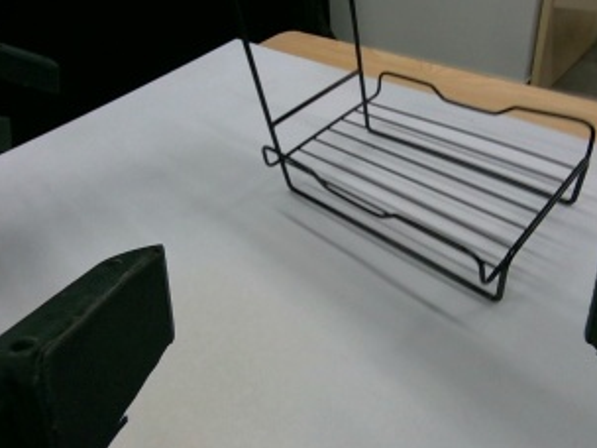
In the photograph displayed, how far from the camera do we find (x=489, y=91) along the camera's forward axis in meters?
0.46

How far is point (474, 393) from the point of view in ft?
0.72

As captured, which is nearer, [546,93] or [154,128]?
[546,93]

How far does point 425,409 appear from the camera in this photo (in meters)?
0.22

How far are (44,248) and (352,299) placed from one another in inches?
11.08

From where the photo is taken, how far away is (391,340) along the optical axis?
25.2cm

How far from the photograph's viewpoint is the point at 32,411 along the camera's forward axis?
59 millimetres

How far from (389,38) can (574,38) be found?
0.67 meters

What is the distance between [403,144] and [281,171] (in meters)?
0.12

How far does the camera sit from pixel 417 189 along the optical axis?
342 millimetres

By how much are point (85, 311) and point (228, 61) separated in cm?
60.9

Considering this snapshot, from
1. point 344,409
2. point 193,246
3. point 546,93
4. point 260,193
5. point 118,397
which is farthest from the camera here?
point 546,93

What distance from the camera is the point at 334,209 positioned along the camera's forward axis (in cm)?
34.7

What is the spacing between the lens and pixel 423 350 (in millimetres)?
243

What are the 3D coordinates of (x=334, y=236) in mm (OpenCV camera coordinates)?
(28, 10, 325)

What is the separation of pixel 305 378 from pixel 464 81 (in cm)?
39.5

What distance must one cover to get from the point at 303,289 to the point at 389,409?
0.10m

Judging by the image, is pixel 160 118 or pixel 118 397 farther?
pixel 160 118

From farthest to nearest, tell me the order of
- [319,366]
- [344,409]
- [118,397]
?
[319,366], [344,409], [118,397]

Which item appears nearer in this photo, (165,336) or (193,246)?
(165,336)

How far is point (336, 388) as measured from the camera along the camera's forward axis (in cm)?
24.0

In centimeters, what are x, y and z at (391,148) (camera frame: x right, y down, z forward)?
(8.6, -7.0, 38.8)

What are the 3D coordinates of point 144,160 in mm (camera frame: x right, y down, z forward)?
(-161, -67, 468)
